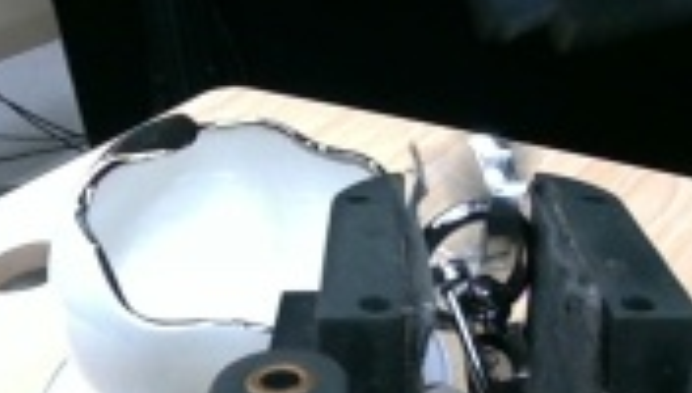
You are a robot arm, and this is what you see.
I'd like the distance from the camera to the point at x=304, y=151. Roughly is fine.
36 centimetres.
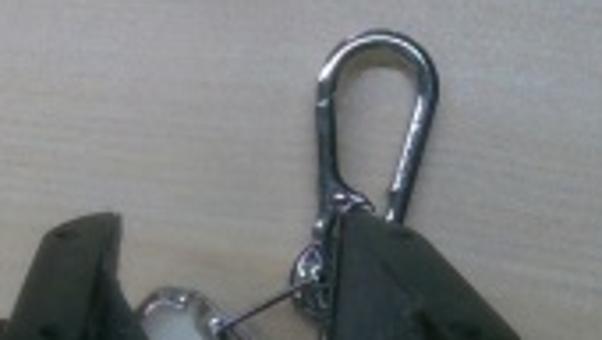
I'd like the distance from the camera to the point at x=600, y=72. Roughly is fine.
15 centimetres.
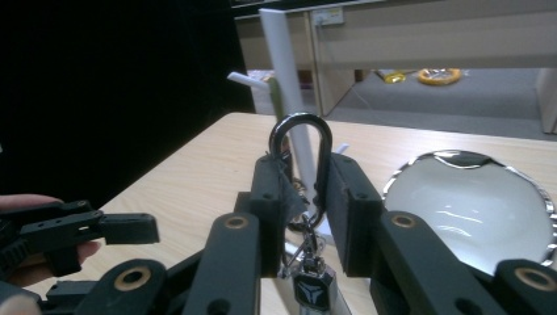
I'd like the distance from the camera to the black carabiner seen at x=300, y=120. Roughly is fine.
9 centimetres.
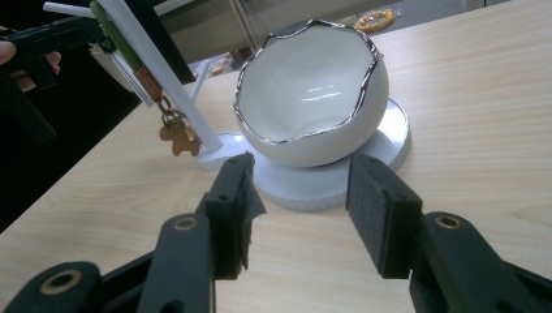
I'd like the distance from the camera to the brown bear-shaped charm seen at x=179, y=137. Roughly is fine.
34 centimetres.
